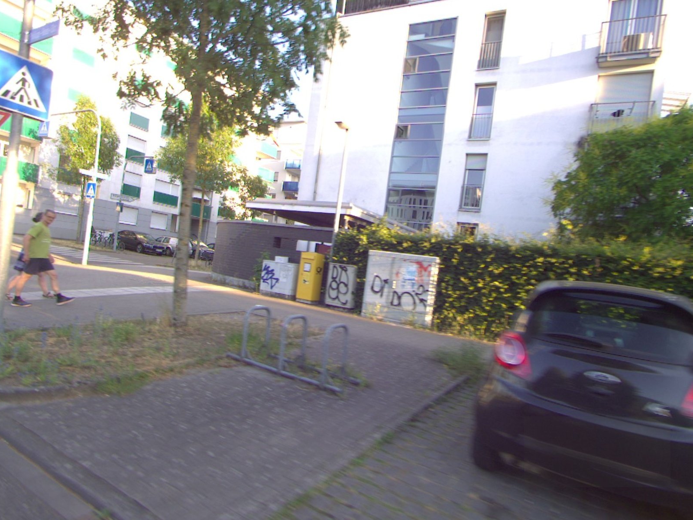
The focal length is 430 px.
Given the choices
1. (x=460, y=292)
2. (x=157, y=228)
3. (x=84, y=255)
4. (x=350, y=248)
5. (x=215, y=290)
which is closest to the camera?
(x=460, y=292)

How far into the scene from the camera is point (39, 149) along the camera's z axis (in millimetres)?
30114

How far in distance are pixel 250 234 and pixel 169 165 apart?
10.9 metres

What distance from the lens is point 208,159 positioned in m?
22.7

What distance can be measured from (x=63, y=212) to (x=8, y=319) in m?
30.2

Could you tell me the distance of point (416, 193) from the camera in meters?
22.4

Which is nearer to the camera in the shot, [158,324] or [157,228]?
[158,324]

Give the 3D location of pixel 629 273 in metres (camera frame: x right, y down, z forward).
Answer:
(5.04, 0.23, 7.54)

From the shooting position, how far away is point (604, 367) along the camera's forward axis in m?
2.57

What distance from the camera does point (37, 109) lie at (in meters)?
5.07

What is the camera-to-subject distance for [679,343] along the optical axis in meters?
2.61

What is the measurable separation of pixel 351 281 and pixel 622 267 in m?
5.60

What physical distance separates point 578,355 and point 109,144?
101ft

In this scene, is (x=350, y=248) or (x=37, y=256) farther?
(x=350, y=248)

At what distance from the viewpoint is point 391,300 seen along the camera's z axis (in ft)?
31.9

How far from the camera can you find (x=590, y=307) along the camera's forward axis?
9.75 ft

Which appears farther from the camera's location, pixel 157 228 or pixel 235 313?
pixel 157 228

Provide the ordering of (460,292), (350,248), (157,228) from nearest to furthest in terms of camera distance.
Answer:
1. (460,292)
2. (350,248)
3. (157,228)

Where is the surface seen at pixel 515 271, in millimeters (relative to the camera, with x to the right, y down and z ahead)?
(3390, 230, 8532)

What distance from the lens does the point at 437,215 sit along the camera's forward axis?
704 inches

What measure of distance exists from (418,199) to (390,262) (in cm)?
1413

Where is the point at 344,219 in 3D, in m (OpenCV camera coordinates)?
(-0.06, -1.13, 12.65)

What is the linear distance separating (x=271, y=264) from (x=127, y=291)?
11.9 feet
